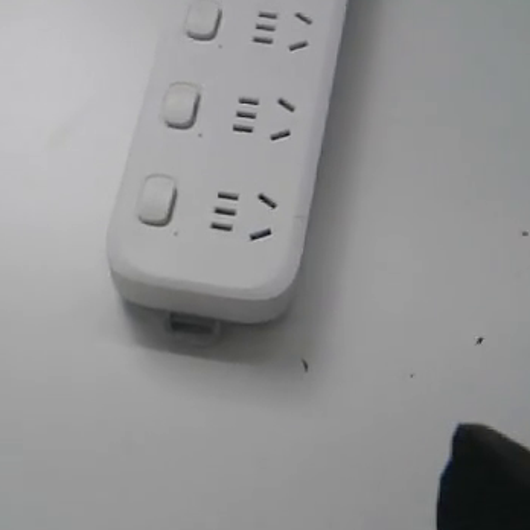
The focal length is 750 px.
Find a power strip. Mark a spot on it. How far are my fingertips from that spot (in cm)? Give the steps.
Where the fingertips would meet: at (201, 511), depth ≈ 12.0 cm
Power strip: at (209, 224), depth ≈ 27.1 cm
Ahead = object depth - fingertip depth = 27.1 - 12.0 = 15.1 cm
Right of the fingertips ≈ 0.5 cm
Down from the fingertips ≈ -6.3 cm
Straight-line distance = sqrt(ahead^2 + right^2 + down^2) = sqrt(15.1^2 + 0.5^2 + (-6.3)^2) = 16.4 cm
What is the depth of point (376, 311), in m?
0.286
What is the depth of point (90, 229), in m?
0.305
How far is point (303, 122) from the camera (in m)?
0.285
